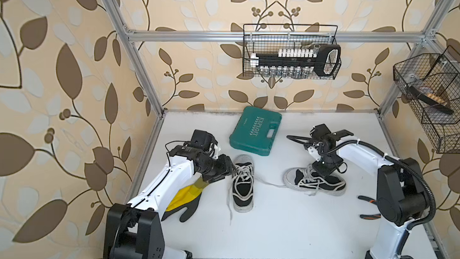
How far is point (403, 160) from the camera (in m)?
0.535
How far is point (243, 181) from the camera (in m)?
0.902
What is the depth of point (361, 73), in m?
1.089
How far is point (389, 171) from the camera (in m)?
0.522
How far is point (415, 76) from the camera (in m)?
0.879
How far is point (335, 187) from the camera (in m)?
0.890
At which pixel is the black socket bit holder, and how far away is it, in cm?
(323, 60), 85.6 cm
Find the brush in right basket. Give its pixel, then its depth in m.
(426, 94), 0.762 m
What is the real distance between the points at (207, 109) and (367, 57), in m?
0.812
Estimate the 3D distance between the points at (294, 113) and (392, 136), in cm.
50.5
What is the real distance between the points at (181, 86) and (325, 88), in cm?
70.7
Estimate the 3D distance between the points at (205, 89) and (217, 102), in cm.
10.2
